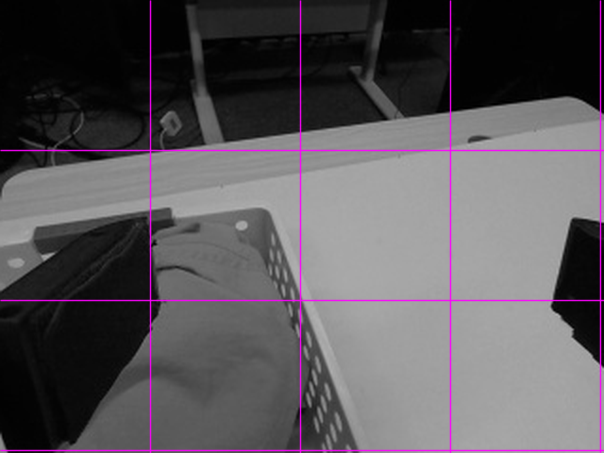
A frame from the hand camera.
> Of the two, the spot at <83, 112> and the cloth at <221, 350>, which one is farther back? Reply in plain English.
The spot at <83, 112>.
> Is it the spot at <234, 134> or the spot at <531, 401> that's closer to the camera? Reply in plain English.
It's the spot at <531, 401>.
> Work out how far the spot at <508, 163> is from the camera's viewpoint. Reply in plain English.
The depth is 45.9 cm.
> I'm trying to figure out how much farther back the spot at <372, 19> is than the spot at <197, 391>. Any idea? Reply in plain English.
Roughly 144.4 cm farther from the camera.
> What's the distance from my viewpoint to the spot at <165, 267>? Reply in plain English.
Somewhere near 20.7 cm.
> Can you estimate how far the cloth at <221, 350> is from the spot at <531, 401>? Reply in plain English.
That's roughly 21.9 cm.
